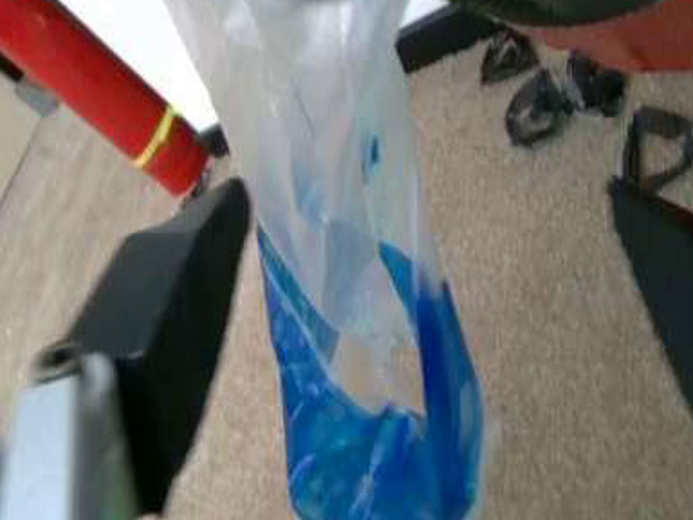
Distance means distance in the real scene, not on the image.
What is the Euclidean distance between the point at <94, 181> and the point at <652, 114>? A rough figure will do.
Around 1.23 m.

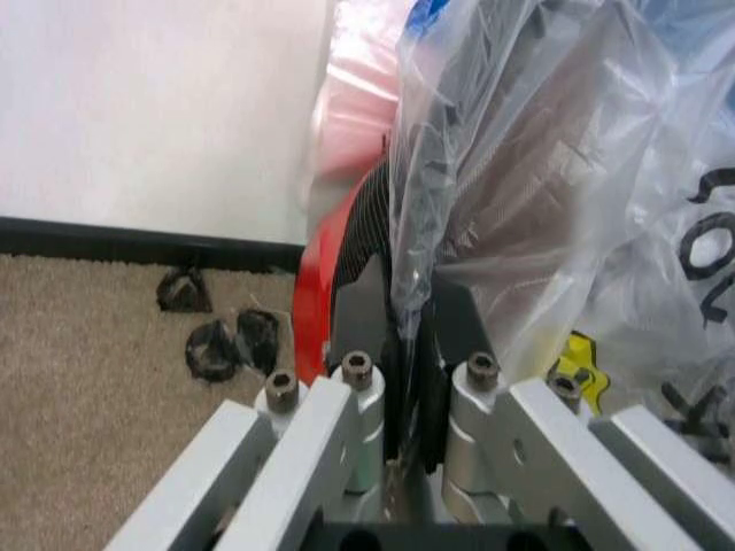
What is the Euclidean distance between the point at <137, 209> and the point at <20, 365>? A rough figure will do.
Around 0.18 m.

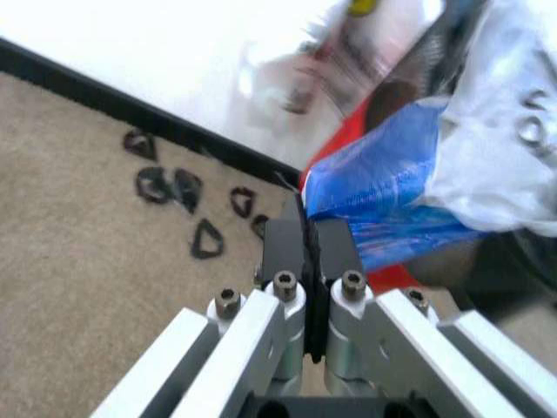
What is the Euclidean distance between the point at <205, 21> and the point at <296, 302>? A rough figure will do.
Around 0.44 m.

